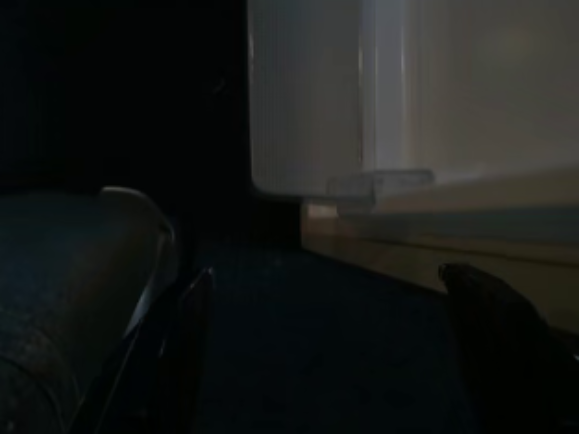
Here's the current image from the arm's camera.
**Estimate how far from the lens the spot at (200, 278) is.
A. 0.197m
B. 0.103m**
B. 0.103m

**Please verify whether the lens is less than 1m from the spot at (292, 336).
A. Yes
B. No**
A. Yes

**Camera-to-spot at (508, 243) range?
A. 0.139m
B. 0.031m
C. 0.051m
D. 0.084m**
A. 0.139m

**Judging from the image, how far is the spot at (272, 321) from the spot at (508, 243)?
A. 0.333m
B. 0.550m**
B. 0.550m

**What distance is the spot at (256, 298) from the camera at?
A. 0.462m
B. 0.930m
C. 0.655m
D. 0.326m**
C. 0.655m

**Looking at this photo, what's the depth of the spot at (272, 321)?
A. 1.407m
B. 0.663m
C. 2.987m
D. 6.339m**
B. 0.663m

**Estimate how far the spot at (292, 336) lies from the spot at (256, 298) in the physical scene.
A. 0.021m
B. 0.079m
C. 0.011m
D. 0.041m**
B. 0.079m

